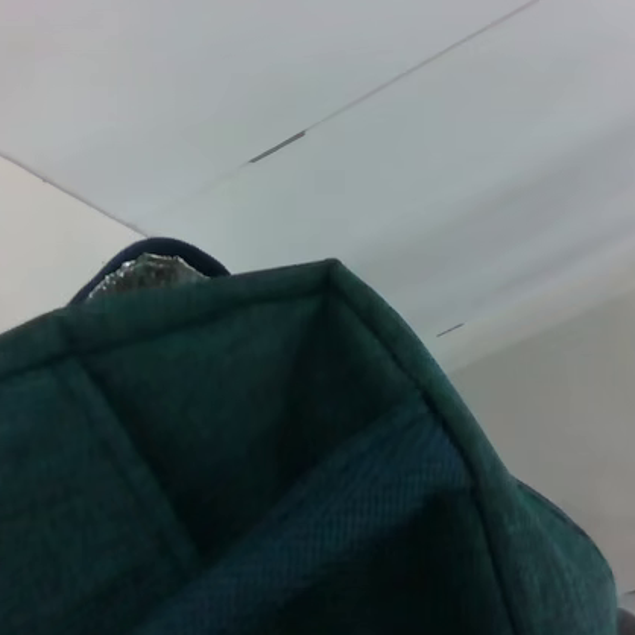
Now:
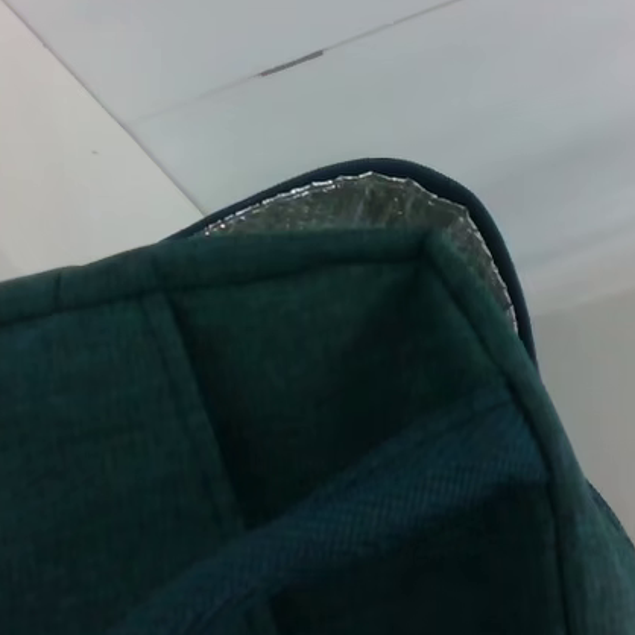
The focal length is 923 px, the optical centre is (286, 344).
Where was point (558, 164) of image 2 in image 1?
[564, 165]
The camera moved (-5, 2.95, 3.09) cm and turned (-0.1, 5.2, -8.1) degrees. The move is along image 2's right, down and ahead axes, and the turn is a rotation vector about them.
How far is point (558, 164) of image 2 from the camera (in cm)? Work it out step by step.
In image 1: (564, 165)
Lens distortion: small
Without the rotation = (564, 165) rotated by (0.1, -5.2, 8.1) degrees = (497, 202)
Disparity in x = 497 − 558 = -61 px
Pixels from centre = 497 − 286 = 211 px
Depth = (focal length × move right − pixels from centre × move ahead) / disparity = (923 × (-5) − 211 × 3.09) / (-61) = (-4615 − 651.99) / (-61) = -5266.99 / (-61) = 86.3 cm
